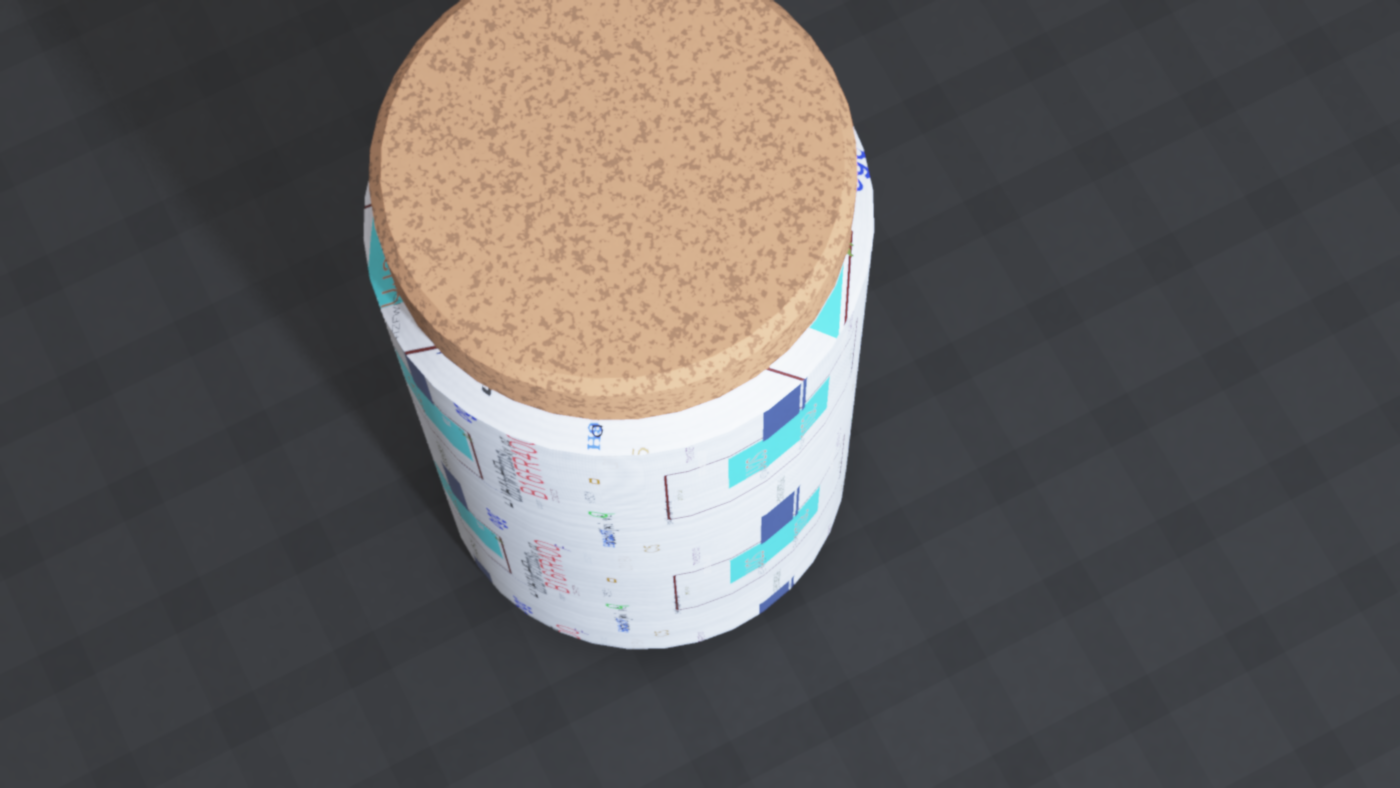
- point-to-point distance pixel (791, 175)–the jar @ (626, 300): 1.2 in
- more distant of pixel (930, 556) / the jar @ (626, 300): pixel (930, 556)
- depth of pixel (623, 603): 19.1 in
- pixel (985, 31) to pixel (600, 325) depth separation: 7.0 in
- far object pixel (1339, 78) vs pixel (791, 175): pixel (1339, 78)
- dist pixel (440, 418) to pixel (930, 556): 5.4 in
- pixel (440, 418) camera distance: 16.8 in
- spatial distance pixel (985, 31) to pixel (600, 325): 8.0 in
